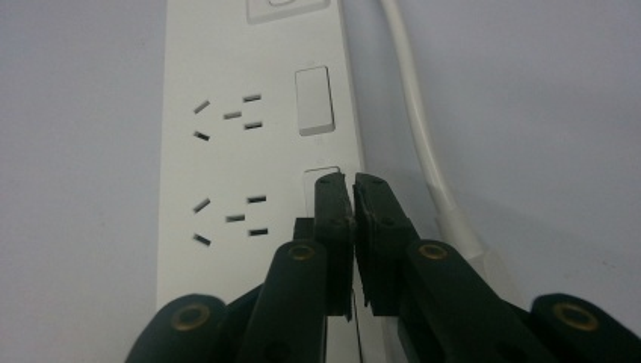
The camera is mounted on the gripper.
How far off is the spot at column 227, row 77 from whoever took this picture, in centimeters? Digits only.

14.5

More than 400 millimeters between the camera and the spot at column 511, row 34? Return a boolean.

False

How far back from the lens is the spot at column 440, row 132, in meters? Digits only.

0.144

